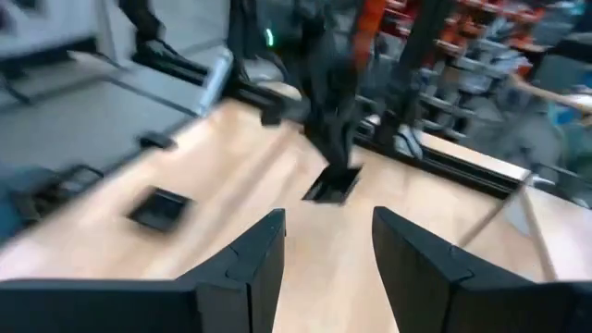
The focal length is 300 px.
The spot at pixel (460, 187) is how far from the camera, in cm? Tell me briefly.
About 61.0 cm from the camera.
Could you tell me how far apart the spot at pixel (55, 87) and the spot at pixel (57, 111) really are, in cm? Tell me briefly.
Around 35.0 cm, point to point.
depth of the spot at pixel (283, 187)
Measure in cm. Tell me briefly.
49.8 cm or so.
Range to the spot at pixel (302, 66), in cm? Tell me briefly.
Looks like 36.4 cm.
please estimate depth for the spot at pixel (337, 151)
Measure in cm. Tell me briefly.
Close to 38.5 cm.
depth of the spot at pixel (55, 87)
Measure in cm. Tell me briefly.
It's about 214.8 cm away.
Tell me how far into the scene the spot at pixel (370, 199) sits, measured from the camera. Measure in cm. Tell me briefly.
About 52.1 cm.
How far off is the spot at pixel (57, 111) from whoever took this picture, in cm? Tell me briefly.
Somewhere near 194.1 cm.
